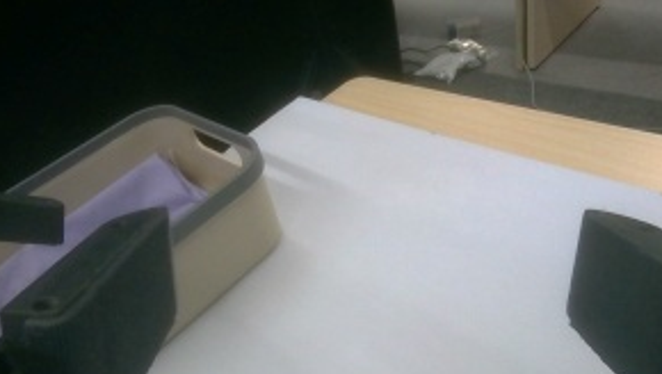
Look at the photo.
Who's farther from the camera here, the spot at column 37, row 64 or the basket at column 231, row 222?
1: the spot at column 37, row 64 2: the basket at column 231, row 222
1: the spot at column 37, row 64
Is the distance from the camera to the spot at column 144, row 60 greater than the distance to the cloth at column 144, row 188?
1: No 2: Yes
2: Yes
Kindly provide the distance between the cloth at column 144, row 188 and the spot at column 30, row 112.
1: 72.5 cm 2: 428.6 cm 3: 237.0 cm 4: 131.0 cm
1: 72.5 cm
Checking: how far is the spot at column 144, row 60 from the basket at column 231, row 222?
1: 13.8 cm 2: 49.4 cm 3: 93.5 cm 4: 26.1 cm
3: 93.5 cm
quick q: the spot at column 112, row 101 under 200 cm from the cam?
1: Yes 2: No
1: Yes
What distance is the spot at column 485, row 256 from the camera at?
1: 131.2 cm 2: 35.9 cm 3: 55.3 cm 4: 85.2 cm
2: 35.9 cm
